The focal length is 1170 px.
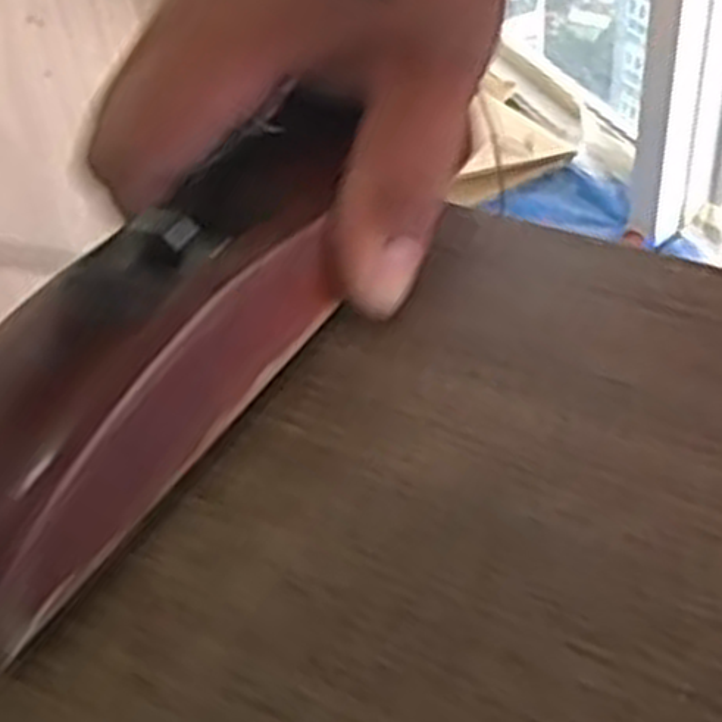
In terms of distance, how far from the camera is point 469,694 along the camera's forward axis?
0.701 ft

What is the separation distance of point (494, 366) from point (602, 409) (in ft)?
0.089

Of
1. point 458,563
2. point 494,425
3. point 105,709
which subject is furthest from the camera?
point 494,425

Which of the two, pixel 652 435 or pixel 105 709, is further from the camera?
pixel 652 435

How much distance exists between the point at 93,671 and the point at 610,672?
0.095 m

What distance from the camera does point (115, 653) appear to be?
0.224 meters

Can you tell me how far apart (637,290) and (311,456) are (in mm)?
91

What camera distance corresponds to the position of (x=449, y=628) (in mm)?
225

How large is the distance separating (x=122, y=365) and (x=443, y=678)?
87 millimetres

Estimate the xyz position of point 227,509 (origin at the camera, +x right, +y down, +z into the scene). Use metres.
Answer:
(-0.028, 0.031, 0.249)

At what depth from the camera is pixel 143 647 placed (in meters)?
0.224

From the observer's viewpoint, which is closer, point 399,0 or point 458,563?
point 458,563

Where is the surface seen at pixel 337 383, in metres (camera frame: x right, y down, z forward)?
(-0.006, 0.005, 0.274)

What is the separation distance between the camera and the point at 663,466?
0.250 metres

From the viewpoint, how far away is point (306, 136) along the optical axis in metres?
0.289

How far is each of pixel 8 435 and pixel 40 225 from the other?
35.77 inches

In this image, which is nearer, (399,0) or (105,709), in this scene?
(105,709)

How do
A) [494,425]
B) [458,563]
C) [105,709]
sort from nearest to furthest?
[105,709]
[458,563]
[494,425]

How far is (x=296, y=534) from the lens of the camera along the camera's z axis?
24.4 cm

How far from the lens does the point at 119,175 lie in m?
0.277

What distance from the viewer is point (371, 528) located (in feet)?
0.802

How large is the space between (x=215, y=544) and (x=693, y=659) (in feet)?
0.310

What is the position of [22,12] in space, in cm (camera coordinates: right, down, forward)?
(-33.0, -34.0, 112.1)
